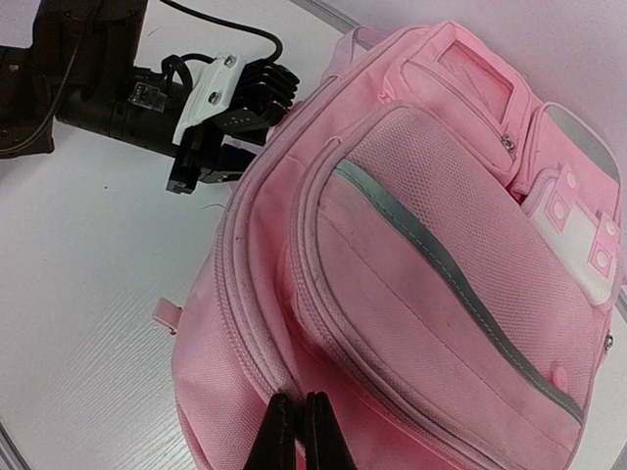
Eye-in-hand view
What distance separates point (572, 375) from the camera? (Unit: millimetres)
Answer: around 195mm
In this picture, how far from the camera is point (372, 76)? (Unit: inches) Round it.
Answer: around 8in
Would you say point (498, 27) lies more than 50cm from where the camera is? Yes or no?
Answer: no
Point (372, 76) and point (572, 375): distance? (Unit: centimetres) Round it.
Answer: around 27cm
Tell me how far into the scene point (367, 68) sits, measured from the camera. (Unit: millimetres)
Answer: around 195mm
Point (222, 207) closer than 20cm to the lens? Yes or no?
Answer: no
